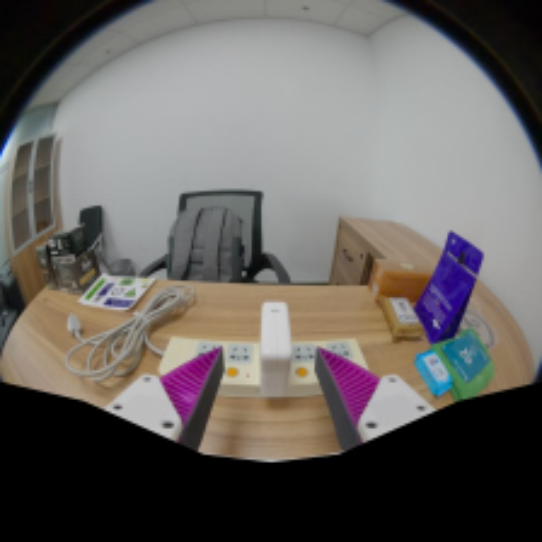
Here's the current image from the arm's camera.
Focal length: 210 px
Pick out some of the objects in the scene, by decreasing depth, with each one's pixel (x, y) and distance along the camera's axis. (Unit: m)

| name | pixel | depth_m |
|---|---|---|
| black office chair | [248, 204] | 0.942 |
| wooden cabinet | [352, 264] | 0.941 |
| gray backpack | [204, 243] | 0.819 |
| green and white booklet | [112, 291] | 0.399 |
| orange cardboard box | [390, 277] | 0.381 |
| yellow snack package | [400, 315] | 0.324 |
| white power strip | [243, 361] | 0.243 |
| white power cable | [124, 344] | 0.234 |
| white power adapter | [277, 349] | 0.165 |

